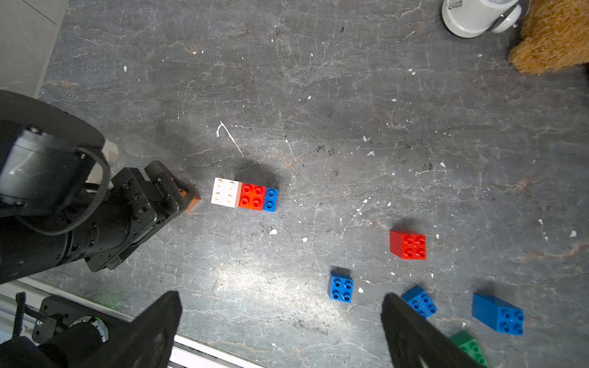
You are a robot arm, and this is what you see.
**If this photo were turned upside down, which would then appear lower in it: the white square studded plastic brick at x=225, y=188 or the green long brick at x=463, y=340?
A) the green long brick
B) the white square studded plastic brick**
B

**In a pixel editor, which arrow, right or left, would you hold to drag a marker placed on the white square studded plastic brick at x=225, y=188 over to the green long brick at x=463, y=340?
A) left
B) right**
B

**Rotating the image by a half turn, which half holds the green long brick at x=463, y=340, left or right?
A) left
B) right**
A

